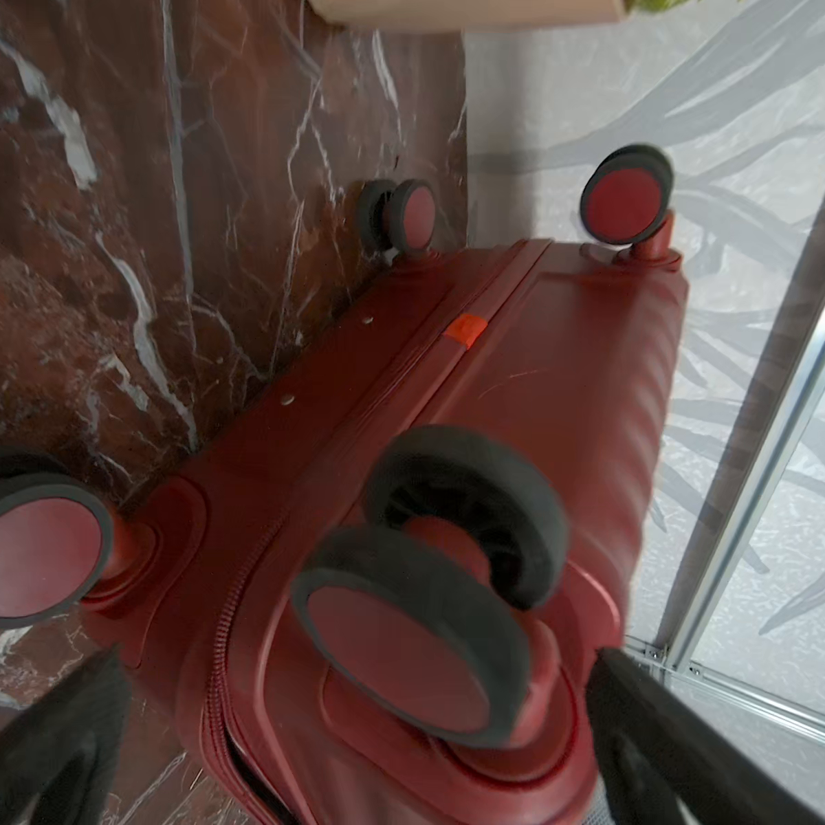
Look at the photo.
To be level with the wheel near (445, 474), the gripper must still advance 3.3 cm.
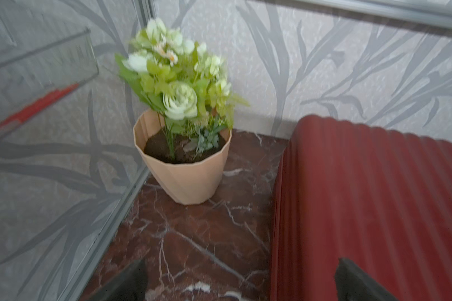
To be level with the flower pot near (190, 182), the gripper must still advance 25.8 cm.
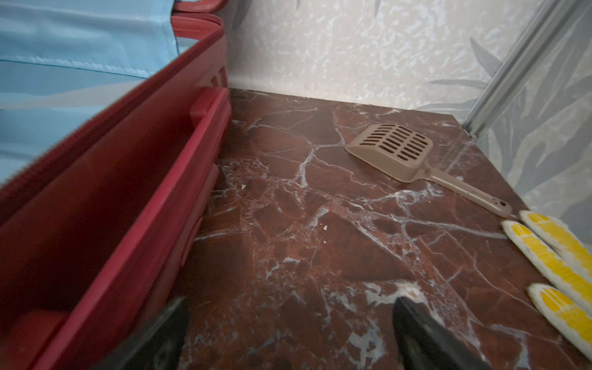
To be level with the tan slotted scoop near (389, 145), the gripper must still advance 20.8 cm.
